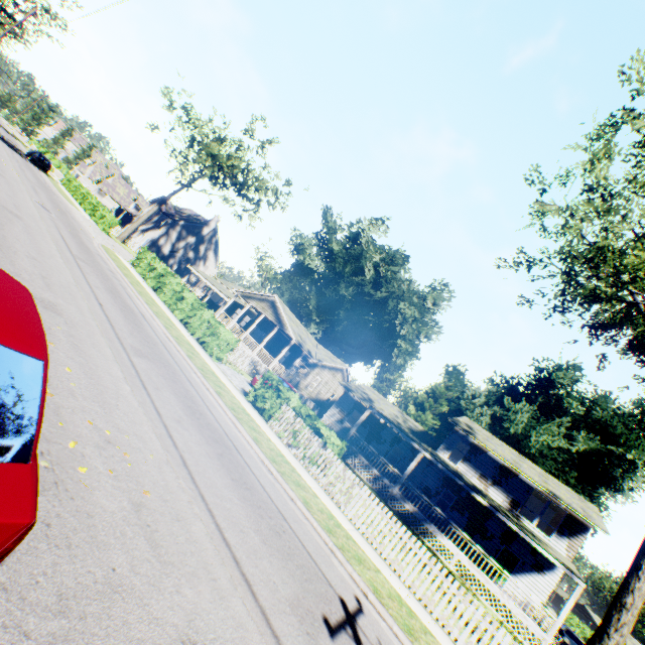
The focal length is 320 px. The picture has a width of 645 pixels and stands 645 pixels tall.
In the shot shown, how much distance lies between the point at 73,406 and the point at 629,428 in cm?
5011

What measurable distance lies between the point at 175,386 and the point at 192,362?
399cm

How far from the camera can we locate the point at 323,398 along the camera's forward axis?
3753cm

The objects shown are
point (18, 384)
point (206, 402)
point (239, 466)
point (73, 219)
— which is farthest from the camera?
point (73, 219)

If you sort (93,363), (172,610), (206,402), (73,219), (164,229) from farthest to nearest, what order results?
(164,229) → (73,219) → (206,402) → (93,363) → (172,610)

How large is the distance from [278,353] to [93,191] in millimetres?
58109

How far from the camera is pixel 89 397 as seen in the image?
571 cm

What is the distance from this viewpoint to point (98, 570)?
3240 millimetres

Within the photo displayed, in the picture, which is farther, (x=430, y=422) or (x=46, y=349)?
(x=430, y=422)

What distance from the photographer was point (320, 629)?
5129 millimetres

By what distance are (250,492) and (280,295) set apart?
200 feet

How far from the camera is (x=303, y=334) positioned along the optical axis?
34.2m

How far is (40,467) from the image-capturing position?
376cm

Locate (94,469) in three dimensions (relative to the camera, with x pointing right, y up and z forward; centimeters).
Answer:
(-309, -198, 436)

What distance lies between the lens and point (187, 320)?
21.0m

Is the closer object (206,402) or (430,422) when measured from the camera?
(206,402)

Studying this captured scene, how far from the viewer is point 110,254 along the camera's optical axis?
22.0m

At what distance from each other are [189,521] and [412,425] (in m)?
30.0

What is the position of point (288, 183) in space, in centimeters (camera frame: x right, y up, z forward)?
(-414, 1699, 3953)

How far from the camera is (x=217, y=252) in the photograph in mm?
55156

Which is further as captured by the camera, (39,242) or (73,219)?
(73,219)

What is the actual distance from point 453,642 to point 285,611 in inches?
282

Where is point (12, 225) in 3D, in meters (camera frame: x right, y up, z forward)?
(-10.52, 3.30, 10.95)
